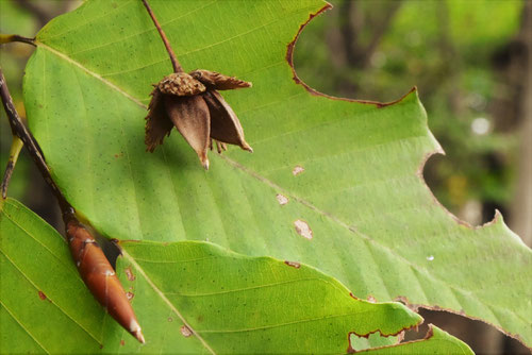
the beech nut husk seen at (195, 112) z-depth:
11 cm
